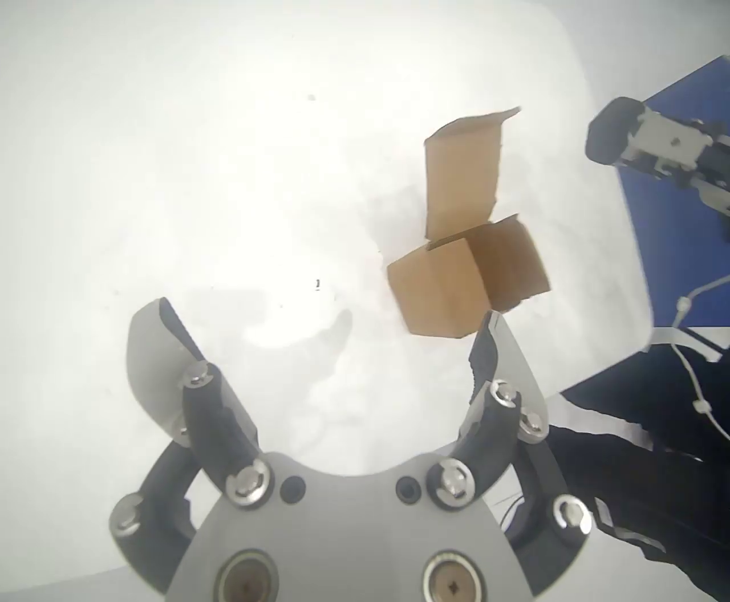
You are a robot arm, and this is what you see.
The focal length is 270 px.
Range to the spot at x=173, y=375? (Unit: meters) The depth is 0.074 meters.
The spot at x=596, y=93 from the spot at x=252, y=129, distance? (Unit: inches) ~22.8 inches
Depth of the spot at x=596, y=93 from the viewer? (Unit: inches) 17.0 inches, roughly.
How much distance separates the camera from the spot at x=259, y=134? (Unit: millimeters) Roughly 283 millimeters.
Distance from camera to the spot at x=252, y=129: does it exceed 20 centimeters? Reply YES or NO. YES
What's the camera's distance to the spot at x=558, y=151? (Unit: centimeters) About 38.4 centimeters from the camera.
